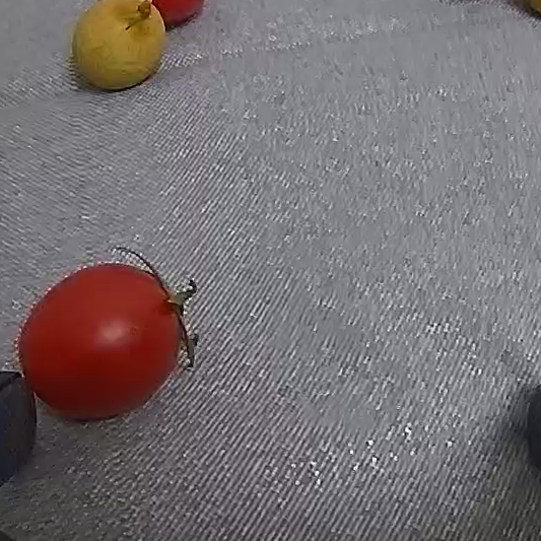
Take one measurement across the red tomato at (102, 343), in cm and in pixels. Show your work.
Actual span ≈ 2.8 cm
Endpoints: (56, 285), (148, 399)
Span in the image = √((148 − 56)² + (399 − 285)²) = 146 px
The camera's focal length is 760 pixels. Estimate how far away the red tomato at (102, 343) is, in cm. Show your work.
Distance from the camera = focal length × actual span / span in the image = 760 × 2.8 / 146 = 14.6 cm
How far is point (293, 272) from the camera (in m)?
0.166
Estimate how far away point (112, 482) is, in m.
0.137
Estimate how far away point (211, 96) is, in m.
0.201
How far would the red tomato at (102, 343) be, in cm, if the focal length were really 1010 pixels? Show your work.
Distance from the camera = focal length × actual span / span in the image = 1010 × 2.8 / 146 = 19.4 cm
